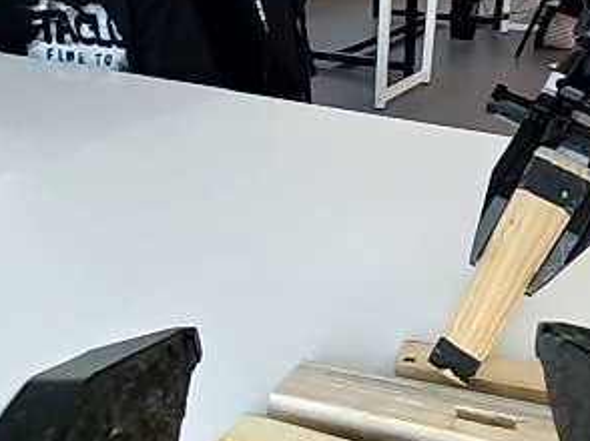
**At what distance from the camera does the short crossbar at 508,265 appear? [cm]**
Approx. 26.2 centimeters.

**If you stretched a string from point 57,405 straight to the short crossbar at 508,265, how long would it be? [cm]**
Approx. 22.9 centimeters.

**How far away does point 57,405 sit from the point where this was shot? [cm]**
Approx. 6.7 centimeters.

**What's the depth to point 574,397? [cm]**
Approx. 8.1 centimeters.

